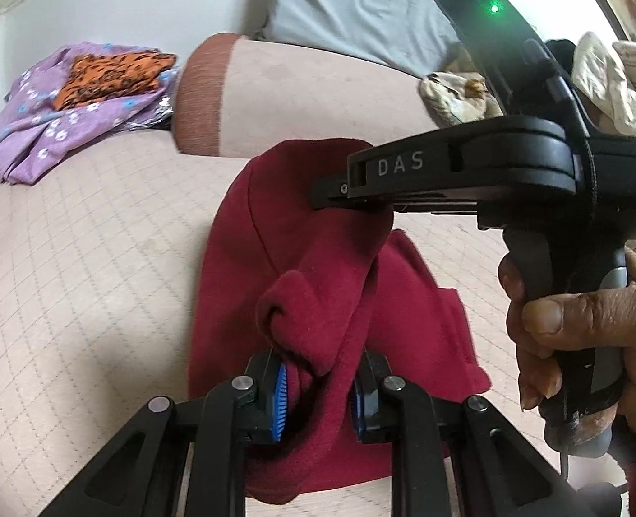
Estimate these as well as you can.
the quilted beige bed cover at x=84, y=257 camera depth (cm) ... 23.3
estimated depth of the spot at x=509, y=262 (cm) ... 9.2
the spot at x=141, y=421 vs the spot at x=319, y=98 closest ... spot at x=141, y=421
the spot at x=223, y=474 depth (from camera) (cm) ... 4.3
